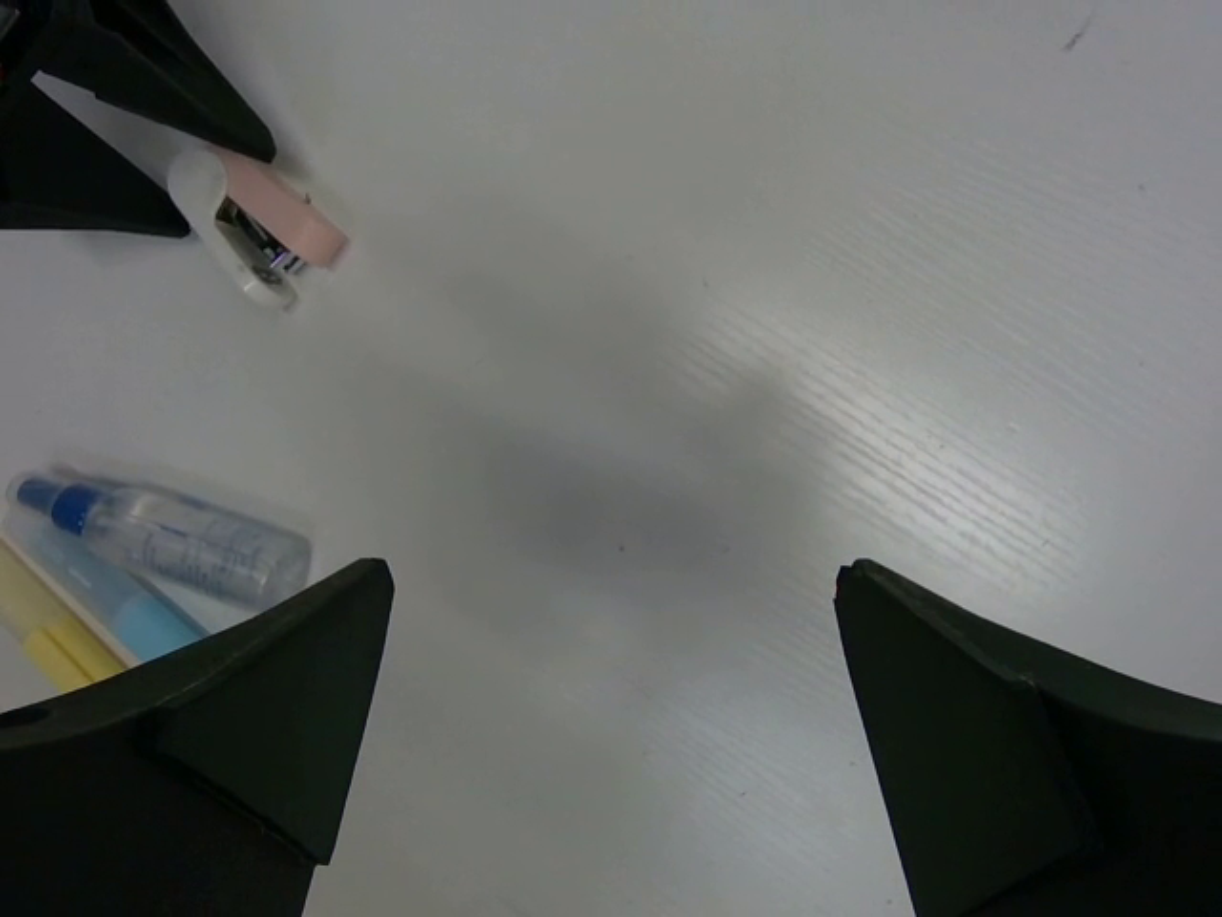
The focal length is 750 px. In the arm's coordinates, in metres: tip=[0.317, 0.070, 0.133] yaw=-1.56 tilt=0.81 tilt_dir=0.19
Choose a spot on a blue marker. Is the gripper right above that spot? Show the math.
Blue marker: at (119, 608)
Spot straight below the gripper: (682, 499)
Offset right in the image ~ -0.245 m
Offset up in the image ~ -0.050 m
Image right, in the arm's axes = (cos(yaw), sin(yaw)) = (cos(-1.56), sin(-1.56)) = (0.011, -1.000)
Image up, in the arm's axes = (-sin(yaw), cos(yaw)) = (1.000, 0.011)
Move = offset right * image right + offset up * image up = -0.245 * (0.011, -1.000) + (-0.050) * (1.000, 0.011) = (-0.053, 0.244) m
New position = tip + move = (0.317, 0.070) + (-0.053, 0.244) = (0.264, 0.314) m
Distance to move = sqrt((-0.053)**2 + 0.244**2) = 0.250 m
Lined up (within 0.02 m)? 0.250 >= 0.02, so no
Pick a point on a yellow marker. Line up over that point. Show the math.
Yellow marker: at (35, 640)
Spot straight below the gripper: (682, 499)
Offset right in the image ~ -0.290 m
Offset up in the image ~ -0.068 m
Image right, in the arm's axes = (cos(yaw), sin(yaw)) = (cos(-1.56), sin(-1.56)) = (0.011, -1.000)
Image up, in the arm's axes = (-sin(yaw), cos(yaw)) = (1.000, 0.011)
Move = offset right * image right + offset up * image up = -0.290 * (0.011, -1.000) + (-0.068) * (1.000, 0.011) = (-0.071, 0.289) m
New position = tip + move = (0.317, 0.070) + (-0.071, 0.289) = (0.246, 0.359) m
Distance to move = sqrt((-0.071)**2 + 0.289**2) = 0.298 m
Lined up before the move (within 0.02 m)? 0.298 >= 0.02, so no
